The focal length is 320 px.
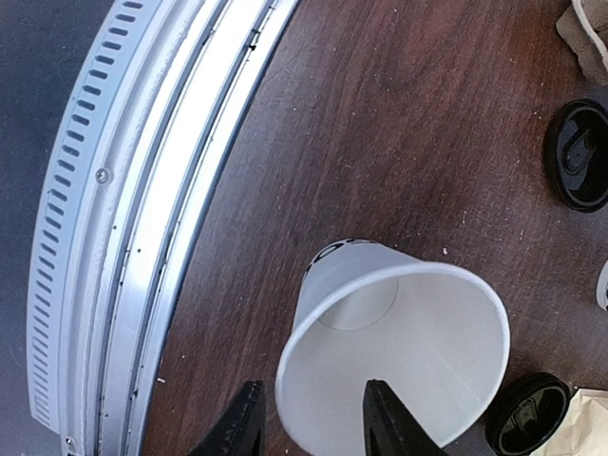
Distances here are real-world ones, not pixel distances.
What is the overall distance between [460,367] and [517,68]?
0.214 meters

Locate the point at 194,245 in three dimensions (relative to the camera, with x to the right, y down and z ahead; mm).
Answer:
(-73, 13, 196)

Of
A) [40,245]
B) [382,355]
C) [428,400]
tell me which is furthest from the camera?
[40,245]

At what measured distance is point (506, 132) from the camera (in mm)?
196

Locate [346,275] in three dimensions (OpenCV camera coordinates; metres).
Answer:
(0.012, 0.016, 0.098)

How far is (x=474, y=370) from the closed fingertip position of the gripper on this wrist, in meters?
0.068

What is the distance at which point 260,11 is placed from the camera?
0.175 m

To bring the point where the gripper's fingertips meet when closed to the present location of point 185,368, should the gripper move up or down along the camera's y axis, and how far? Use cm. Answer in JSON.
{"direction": "down", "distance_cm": 5.0}

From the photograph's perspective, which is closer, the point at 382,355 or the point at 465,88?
the point at 382,355

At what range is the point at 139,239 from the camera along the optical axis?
19.3cm

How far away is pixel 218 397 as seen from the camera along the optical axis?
214 mm

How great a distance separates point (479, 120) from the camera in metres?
0.194

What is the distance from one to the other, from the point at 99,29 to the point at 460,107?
259mm

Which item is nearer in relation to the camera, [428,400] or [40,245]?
[428,400]

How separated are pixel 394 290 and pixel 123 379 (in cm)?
22.0

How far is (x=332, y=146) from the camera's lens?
0.628ft

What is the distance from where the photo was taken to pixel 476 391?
105 millimetres

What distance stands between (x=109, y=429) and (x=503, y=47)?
1.516 ft

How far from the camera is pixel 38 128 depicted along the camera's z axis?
17.2 centimetres

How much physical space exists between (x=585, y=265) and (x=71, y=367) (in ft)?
1.515

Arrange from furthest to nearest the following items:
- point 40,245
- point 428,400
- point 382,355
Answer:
1. point 40,245
2. point 382,355
3. point 428,400

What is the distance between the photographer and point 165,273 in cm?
19.7

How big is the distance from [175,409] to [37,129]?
0.242 m

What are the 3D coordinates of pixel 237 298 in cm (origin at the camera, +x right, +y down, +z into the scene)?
(-4.7, 4.8, 20.3)

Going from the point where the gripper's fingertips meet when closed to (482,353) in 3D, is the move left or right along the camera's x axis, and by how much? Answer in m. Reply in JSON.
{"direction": "right", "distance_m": 0.066}

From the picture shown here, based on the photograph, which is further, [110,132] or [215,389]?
[215,389]

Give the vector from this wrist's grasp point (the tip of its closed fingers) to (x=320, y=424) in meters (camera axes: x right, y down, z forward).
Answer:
(0.003, 0.021, 0.015)
